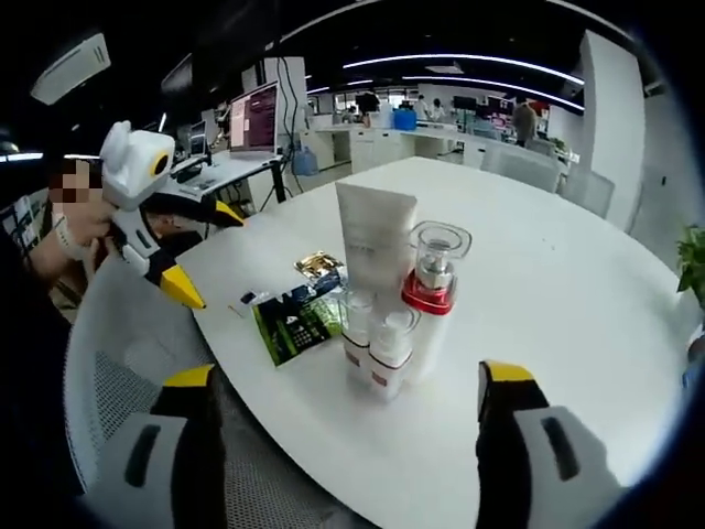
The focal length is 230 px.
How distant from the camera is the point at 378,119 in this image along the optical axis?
2.53 m

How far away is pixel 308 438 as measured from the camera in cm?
17.4

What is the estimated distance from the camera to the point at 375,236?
157 millimetres

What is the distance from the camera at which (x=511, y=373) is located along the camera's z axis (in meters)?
0.08

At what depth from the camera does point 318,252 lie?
0.42 metres

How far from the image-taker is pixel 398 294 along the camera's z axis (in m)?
0.16

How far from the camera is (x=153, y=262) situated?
0.483 ft

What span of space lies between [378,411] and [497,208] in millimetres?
606

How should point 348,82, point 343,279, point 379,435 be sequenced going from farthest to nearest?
1. point 348,82
2. point 343,279
3. point 379,435

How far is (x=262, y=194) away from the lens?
2.13 m

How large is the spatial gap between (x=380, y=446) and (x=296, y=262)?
31.9cm

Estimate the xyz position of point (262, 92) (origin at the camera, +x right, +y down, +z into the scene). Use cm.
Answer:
(-26.6, -51.9, 52.0)

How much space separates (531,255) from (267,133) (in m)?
0.74

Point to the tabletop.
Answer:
(574, 320)

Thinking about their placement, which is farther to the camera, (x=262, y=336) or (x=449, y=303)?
(x=262, y=336)

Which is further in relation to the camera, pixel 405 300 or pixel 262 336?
pixel 262 336

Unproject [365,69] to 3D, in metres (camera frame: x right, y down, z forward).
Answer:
(0.331, -4.554, 4.020)

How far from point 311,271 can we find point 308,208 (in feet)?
0.88
